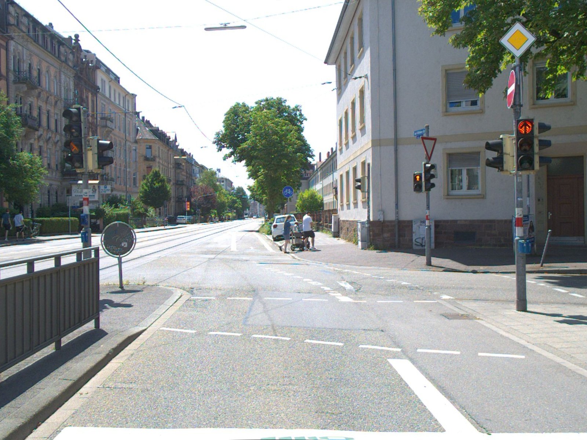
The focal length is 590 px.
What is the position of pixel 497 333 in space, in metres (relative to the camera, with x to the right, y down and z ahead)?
(2.74, 1.46, 8.07)

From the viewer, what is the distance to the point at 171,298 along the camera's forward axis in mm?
10705

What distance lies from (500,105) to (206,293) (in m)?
14.8

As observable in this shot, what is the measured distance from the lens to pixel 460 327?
8419 mm

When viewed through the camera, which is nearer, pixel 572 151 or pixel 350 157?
pixel 572 151

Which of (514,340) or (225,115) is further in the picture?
(225,115)

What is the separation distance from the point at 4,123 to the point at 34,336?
36466mm

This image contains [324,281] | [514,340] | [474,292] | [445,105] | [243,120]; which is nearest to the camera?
[514,340]

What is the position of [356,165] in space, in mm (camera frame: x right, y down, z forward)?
(2921, -2431, 27774)

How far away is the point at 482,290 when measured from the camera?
1210 cm

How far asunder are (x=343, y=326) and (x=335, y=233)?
2635 centimetres

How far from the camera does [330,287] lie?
42.4ft

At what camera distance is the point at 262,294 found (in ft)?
38.0

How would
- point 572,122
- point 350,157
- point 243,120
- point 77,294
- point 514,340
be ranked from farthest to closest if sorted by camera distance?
point 243,120, point 350,157, point 572,122, point 514,340, point 77,294

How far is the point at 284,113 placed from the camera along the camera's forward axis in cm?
6336

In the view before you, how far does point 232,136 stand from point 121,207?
16.2 metres

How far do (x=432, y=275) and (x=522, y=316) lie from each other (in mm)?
5950

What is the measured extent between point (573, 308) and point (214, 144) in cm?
5293

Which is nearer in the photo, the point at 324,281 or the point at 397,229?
the point at 324,281

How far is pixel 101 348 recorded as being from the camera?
250 inches

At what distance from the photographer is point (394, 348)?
24.1ft

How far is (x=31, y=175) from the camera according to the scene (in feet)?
124

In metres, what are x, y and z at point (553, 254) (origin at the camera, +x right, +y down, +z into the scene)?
(8.19, 1.03, 18.95)
